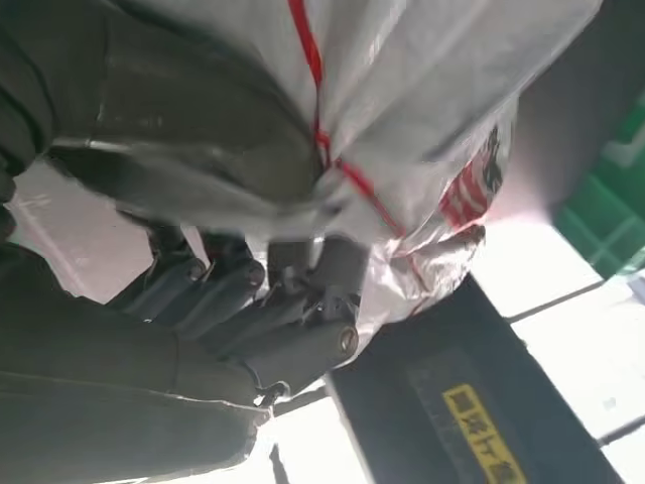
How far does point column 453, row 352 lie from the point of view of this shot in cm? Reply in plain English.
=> That's 32.4 cm.
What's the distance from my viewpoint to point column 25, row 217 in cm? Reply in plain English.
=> I'd say 20.4 cm.
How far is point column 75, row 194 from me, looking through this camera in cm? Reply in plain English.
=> 20.7 cm or so.
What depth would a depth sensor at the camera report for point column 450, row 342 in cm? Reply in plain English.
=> Depth: 32.8 cm.
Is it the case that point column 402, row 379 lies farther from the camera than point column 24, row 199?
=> yes
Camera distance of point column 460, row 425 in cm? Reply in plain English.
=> I'd estimate 29.4 cm.
